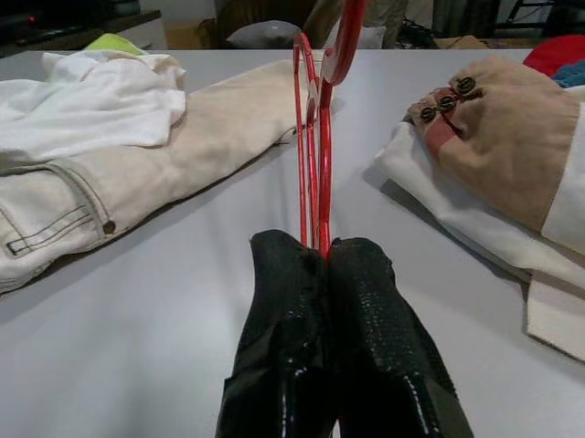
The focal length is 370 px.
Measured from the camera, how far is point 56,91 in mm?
284

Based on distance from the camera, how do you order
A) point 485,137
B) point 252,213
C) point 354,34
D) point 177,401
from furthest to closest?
point 252,213 → point 485,137 → point 177,401 → point 354,34

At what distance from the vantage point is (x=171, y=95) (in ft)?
1.081

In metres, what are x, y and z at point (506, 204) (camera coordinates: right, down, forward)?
(0.121, -0.006, 0.207)

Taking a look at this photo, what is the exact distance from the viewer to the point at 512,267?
8.51 inches

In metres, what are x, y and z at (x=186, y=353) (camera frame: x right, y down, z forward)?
(-0.054, 0.069, 0.185)

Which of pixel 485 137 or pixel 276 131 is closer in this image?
pixel 485 137

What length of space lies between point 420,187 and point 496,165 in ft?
0.176

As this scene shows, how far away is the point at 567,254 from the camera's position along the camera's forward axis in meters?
0.191

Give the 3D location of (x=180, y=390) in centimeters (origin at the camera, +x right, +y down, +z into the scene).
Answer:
(-5.2, 8.1, 17.0)

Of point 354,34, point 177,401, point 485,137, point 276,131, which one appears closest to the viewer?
point 354,34

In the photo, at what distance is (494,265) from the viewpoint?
226 mm

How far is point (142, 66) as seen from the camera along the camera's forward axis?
1.108 feet

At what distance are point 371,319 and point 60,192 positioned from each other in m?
0.235

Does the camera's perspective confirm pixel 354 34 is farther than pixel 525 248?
No

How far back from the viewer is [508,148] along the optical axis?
0.668 feet

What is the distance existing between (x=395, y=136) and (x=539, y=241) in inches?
4.80

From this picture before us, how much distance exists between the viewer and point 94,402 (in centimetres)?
16.5

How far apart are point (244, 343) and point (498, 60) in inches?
9.66

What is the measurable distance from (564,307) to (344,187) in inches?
6.55

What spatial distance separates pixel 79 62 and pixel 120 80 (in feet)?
0.140

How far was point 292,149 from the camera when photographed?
1.194 ft

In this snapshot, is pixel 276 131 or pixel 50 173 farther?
pixel 276 131
